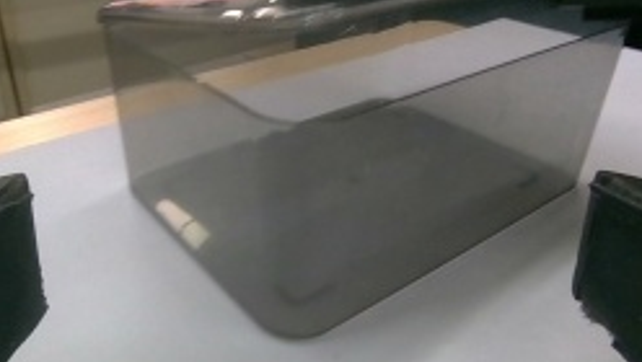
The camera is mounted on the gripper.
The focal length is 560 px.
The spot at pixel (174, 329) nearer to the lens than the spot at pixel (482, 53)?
yes
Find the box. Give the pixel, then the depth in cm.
(348, 169), 20 centimetres
